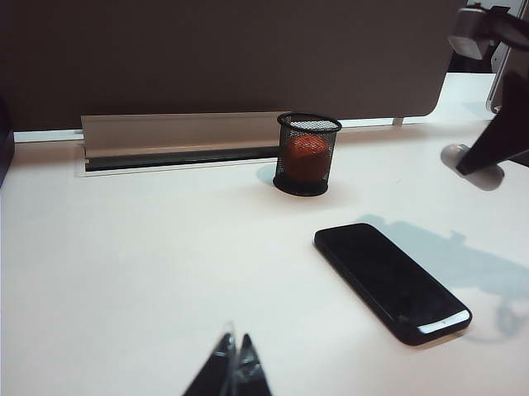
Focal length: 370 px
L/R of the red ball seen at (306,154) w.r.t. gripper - right
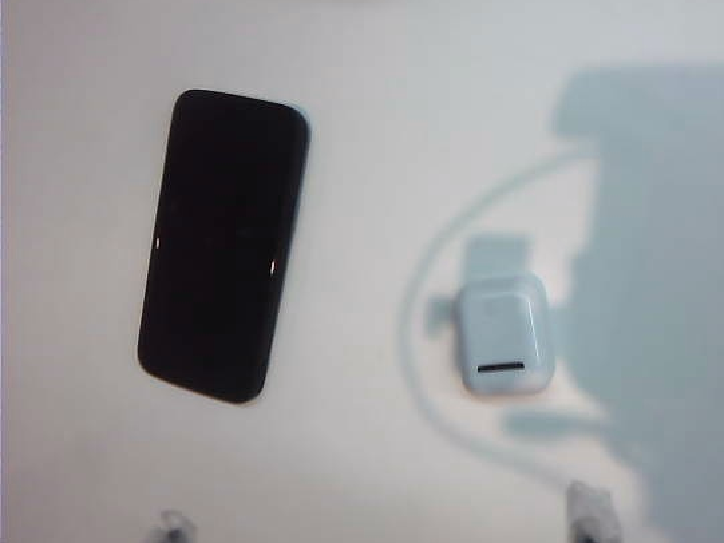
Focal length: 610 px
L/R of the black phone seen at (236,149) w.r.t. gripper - left
